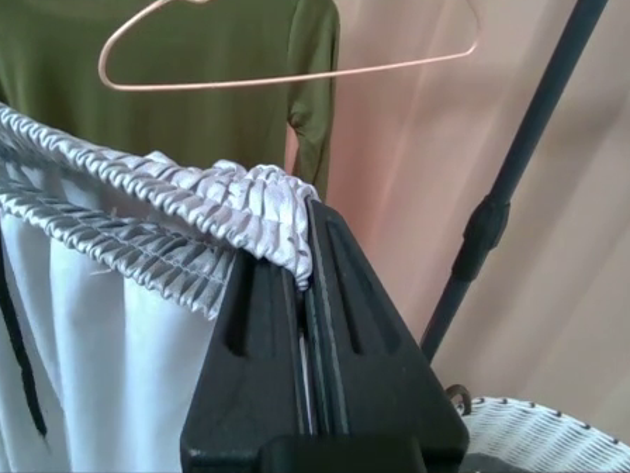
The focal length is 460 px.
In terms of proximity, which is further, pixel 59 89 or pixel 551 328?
pixel 551 328

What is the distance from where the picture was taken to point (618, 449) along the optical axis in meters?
0.707

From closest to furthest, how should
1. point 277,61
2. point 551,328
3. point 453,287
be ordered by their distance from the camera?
point 453,287 < point 277,61 < point 551,328

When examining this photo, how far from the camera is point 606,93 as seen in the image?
2.044ft

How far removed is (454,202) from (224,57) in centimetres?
42.1

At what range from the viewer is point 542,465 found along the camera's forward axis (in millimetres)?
776

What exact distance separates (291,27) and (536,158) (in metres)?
0.391

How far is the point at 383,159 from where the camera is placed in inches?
29.59

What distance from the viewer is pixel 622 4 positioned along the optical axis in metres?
0.571

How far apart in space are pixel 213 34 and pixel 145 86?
115 millimetres

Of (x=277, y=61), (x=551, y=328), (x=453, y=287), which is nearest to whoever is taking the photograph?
(x=453, y=287)

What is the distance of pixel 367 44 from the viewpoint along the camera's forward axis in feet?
2.176

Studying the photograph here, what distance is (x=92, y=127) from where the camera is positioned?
0.574m

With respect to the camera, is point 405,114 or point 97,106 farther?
point 405,114

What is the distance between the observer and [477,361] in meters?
0.925

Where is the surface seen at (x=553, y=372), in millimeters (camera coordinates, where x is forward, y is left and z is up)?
(892, -432, -248)

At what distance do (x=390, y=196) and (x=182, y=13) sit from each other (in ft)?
1.398

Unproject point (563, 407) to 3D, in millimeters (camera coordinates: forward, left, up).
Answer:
(927, -467, -324)

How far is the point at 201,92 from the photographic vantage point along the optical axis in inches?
24.15

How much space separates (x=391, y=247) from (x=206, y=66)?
44.1 cm

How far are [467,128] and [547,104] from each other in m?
0.339

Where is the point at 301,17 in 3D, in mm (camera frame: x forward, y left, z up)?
(615, 18, 294)

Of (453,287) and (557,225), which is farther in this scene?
(557,225)
